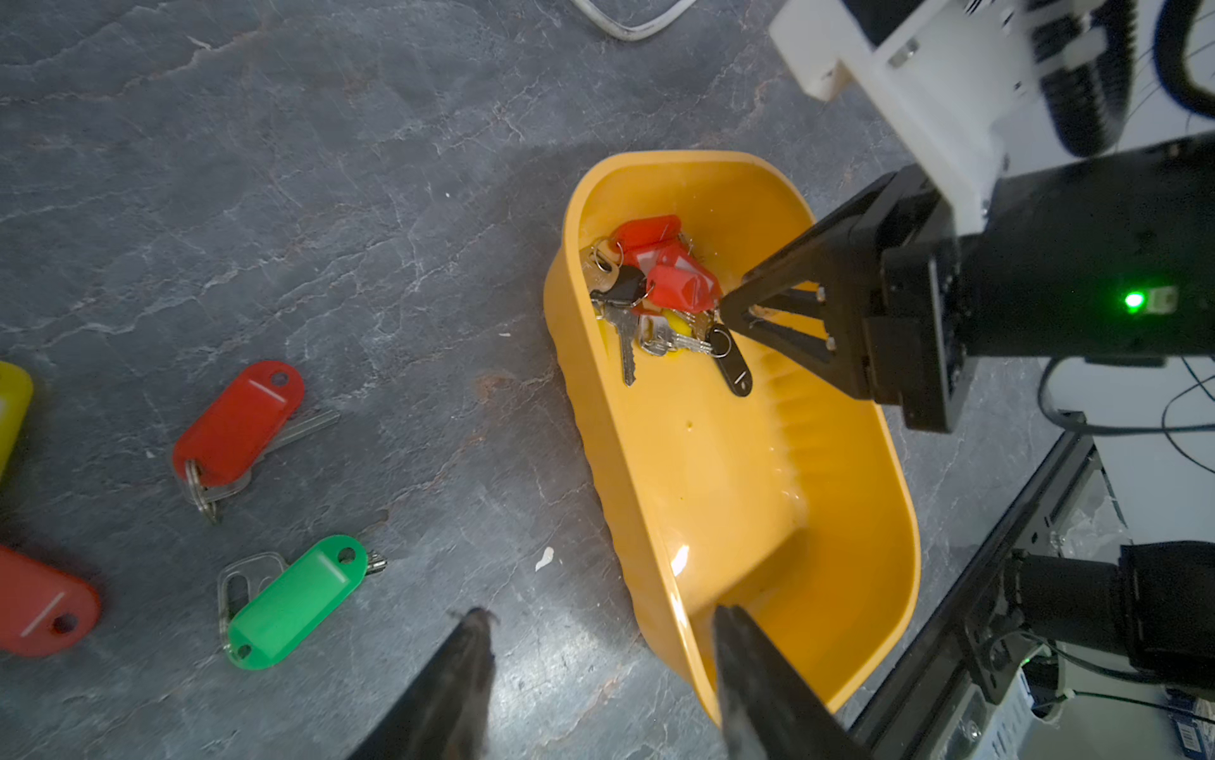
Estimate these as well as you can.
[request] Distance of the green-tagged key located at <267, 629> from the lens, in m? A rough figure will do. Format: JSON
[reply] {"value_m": 0.15}
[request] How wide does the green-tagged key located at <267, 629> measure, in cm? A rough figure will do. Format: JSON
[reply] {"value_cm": 2}
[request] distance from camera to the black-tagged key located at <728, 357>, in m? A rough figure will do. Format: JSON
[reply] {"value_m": 0.27}
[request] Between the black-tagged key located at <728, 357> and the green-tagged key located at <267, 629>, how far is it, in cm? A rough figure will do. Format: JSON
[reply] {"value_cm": 25}
